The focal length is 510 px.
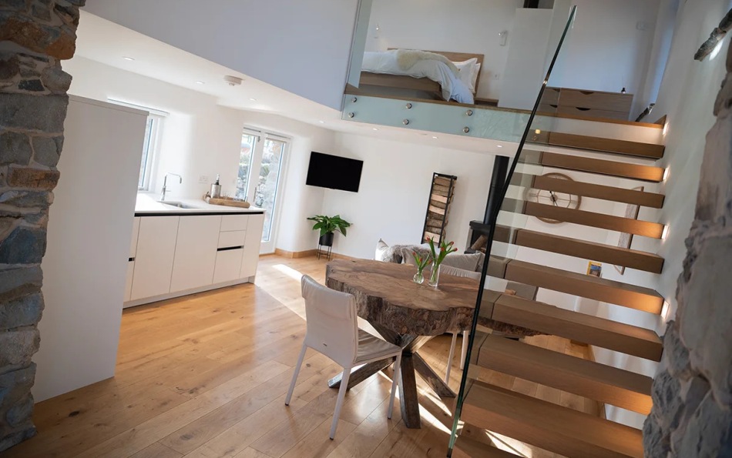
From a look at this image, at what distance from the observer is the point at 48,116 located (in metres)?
2.32

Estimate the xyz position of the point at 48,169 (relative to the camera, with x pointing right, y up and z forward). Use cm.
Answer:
(-148, 28, 235)

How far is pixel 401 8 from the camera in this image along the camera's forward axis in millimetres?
7715

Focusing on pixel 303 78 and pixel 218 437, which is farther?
pixel 303 78

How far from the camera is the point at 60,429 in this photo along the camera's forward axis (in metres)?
2.58

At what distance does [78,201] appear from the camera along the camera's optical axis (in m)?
2.78

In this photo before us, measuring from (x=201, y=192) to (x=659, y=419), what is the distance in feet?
17.9

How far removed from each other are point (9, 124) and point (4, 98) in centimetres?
11

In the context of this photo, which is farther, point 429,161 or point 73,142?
point 429,161

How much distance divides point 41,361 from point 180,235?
7.14ft

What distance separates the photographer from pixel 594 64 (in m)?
6.48

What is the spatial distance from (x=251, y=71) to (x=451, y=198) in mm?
4858

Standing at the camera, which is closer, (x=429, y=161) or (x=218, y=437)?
(x=218, y=437)

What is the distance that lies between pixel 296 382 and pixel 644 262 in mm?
2359

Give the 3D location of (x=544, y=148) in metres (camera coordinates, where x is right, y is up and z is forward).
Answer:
(1.40, 0.64, 3.98)

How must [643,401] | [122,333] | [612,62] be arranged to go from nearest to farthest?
[643,401]
[122,333]
[612,62]

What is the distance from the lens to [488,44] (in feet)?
24.2

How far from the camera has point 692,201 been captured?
262cm

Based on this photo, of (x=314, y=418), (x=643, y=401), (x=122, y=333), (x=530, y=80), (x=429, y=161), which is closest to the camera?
(x=643, y=401)

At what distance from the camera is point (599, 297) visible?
290cm

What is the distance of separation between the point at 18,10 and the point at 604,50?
633 centimetres

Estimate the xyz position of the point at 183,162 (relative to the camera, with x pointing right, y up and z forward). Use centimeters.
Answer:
(-209, 76, 579)

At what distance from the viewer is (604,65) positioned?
21.0ft
